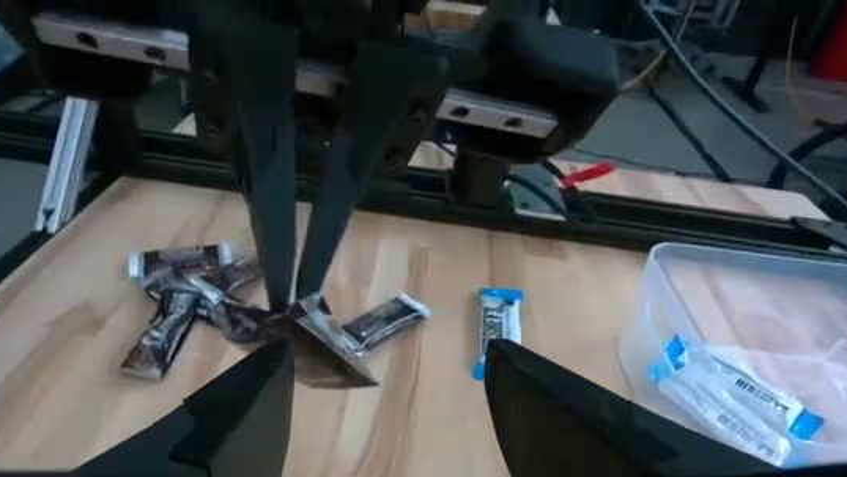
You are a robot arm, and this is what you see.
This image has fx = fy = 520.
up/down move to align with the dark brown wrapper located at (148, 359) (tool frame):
Down: 10.3 cm.
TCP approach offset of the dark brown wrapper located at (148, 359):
18.7 cm.
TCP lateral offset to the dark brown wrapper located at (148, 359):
Left: 14.1 cm.
